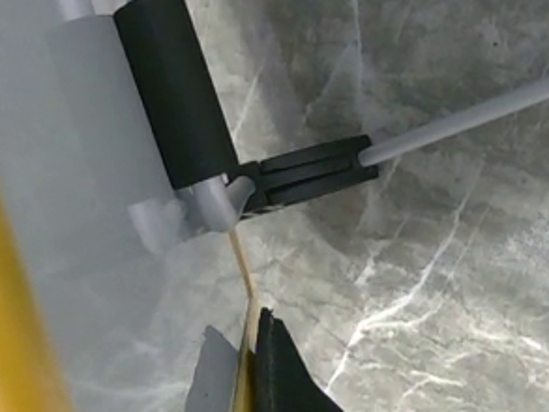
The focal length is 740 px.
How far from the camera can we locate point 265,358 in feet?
0.39

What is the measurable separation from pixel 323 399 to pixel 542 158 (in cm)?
9.8

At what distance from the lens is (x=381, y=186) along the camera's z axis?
0.21 meters

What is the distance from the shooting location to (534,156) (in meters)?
0.17

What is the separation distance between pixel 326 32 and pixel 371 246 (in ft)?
0.21

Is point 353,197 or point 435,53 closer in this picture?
point 435,53

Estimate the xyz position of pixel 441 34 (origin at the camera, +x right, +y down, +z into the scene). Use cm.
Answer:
(4.1, -4.2, 18.4)

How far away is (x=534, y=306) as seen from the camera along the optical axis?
7.21 inches

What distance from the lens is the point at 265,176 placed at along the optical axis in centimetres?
20.0

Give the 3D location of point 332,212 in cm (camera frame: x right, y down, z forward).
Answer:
(1.8, 0.2, 23.2)

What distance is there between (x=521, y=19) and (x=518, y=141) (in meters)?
0.03

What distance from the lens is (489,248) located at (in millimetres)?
190

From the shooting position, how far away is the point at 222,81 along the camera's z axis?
0.845ft

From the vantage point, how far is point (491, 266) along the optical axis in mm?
190

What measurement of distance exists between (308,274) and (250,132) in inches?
2.06

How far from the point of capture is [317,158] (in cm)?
20.5

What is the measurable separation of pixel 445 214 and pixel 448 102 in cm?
3.0

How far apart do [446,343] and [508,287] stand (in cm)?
3.0

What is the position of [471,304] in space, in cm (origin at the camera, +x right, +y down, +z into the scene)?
(5.3, 2.7, 19.9)

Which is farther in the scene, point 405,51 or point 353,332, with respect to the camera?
point 353,332
